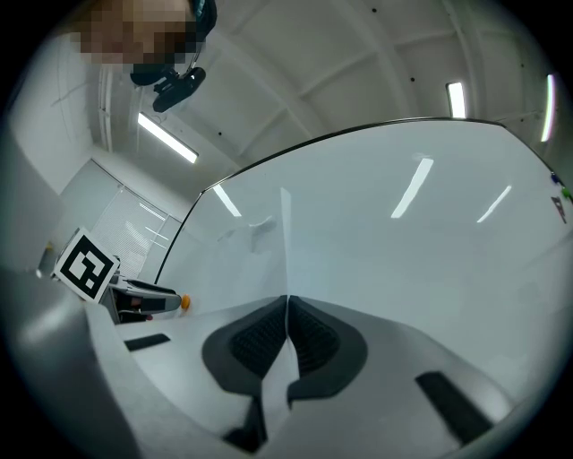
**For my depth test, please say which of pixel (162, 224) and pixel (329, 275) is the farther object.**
pixel (162, 224)

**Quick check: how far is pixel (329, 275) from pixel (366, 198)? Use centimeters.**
11.0 cm

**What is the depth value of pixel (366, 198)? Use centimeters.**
16.0 cm

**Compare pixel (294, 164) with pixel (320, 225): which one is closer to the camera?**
pixel (320, 225)

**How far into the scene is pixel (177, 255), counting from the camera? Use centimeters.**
34.7 cm

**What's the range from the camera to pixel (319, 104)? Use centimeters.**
171.6 cm

